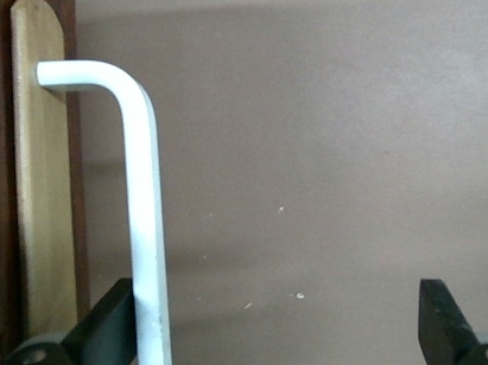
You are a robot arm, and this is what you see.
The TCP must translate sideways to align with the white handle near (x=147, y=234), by 1.5 inches left.
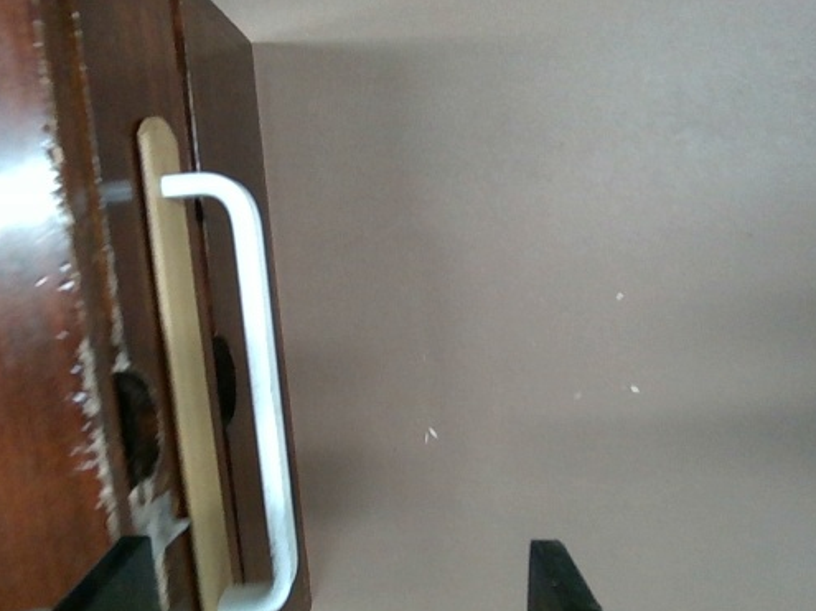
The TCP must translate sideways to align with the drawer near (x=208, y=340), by 2.3 inches left.
